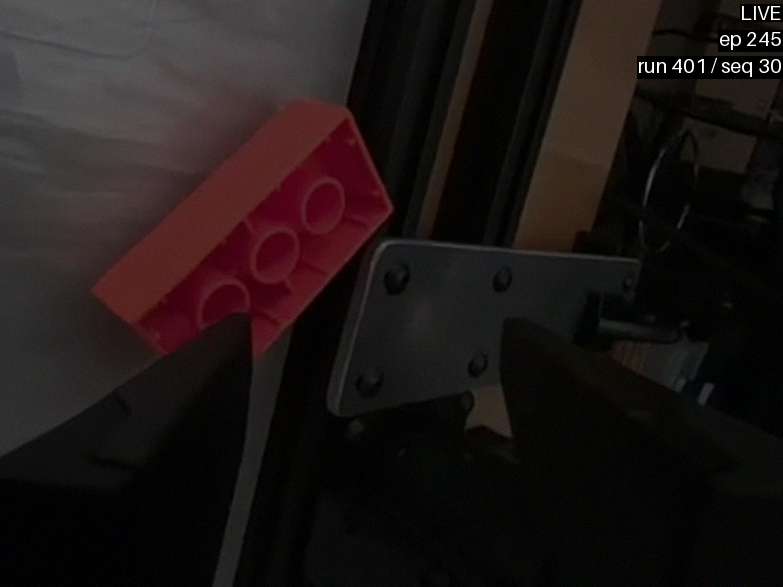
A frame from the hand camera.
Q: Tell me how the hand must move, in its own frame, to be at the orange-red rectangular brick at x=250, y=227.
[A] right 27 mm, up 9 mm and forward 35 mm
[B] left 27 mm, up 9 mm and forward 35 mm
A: B
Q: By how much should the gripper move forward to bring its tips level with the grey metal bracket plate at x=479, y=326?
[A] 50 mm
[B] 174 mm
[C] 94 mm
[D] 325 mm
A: C
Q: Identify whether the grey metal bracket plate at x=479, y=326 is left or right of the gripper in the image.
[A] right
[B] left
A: A
